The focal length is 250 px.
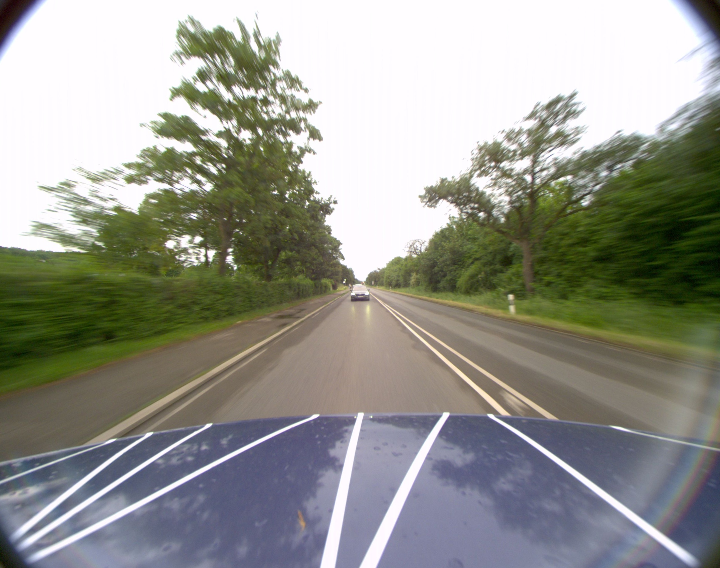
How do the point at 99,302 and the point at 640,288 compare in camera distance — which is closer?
the point at 99,302

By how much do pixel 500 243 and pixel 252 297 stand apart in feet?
65.6

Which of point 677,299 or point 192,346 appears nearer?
point 192,346

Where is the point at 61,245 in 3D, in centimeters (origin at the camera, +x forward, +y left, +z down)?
(707, 837, -115)

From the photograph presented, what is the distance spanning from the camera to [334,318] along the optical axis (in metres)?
12.7

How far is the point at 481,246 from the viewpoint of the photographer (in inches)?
917

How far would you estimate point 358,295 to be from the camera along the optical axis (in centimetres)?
2353

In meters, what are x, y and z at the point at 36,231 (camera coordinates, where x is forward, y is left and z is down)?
(6.50, 8.35, -1.43)

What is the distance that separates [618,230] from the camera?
1020 centimetres

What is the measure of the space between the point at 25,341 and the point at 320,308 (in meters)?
13.0

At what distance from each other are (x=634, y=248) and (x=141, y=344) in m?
16.4

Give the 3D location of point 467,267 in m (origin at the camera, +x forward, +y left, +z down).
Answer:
(26.05, -10.87, -2.00)

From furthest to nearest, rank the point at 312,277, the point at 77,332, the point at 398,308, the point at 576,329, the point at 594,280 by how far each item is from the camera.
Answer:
the point at 312,277 > the point at 398,308 > the point at 594,280 > the point at 576,329 > the point at 77,332

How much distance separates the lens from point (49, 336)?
16.7 feet

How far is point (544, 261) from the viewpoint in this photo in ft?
51.8

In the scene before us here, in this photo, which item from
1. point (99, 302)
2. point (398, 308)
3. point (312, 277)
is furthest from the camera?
point (312, 277)

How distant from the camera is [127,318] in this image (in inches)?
273

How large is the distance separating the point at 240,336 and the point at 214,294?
3745 millimetres

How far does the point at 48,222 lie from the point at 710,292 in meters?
19.6

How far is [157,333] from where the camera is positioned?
24.9 ft

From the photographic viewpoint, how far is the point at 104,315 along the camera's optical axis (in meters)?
6.44

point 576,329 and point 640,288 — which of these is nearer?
point 576,329

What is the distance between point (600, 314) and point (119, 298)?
47.8ft
